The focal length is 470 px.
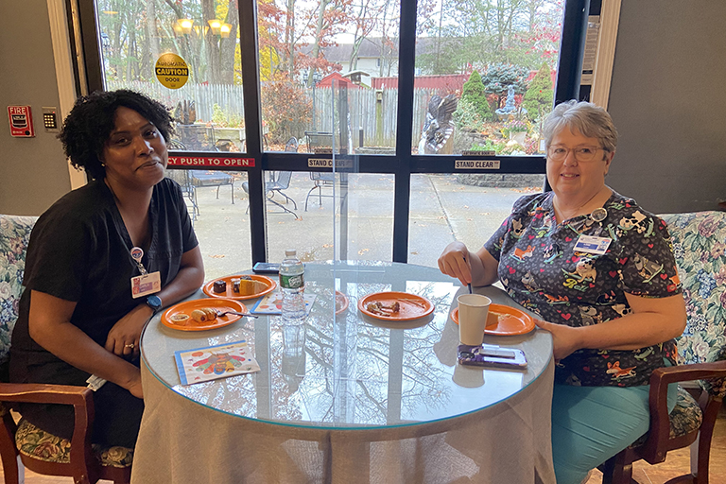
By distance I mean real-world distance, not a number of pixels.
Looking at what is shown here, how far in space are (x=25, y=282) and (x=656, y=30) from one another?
2.77 meters

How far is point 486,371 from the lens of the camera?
43.7 inches

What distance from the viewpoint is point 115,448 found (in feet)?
4.26

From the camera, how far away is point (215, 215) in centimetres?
277

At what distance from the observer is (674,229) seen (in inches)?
70.7

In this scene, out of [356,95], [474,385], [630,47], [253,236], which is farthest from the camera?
[253,236]

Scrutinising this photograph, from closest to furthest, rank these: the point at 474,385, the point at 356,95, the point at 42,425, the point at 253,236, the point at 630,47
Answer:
the point at 474,385 < the point at 42,425 < the point at 356,95 < the point at 630,47 < the point at 253,236

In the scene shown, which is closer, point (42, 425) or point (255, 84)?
point (42, 425)

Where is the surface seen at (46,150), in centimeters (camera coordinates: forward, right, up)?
(262, -178, 51)

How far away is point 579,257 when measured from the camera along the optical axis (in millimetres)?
1419

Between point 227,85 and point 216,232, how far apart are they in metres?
0.85

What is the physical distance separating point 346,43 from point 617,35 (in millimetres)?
1340

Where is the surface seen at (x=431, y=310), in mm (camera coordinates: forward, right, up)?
(1449, 212, -212)

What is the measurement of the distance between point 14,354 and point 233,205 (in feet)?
4.80

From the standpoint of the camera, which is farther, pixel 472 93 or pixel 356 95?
pixel 472 93

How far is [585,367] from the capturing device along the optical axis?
1.43m

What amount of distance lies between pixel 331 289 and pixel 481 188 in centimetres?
131

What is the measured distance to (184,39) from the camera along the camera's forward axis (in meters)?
2.52

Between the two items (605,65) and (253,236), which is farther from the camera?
(253,236)

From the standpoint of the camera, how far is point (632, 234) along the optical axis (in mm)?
1362

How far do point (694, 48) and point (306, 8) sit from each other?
193 centimetres

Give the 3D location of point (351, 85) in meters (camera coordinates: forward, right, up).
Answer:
(1.54, -0.04, 0.51)

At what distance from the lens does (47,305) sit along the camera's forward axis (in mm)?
1263
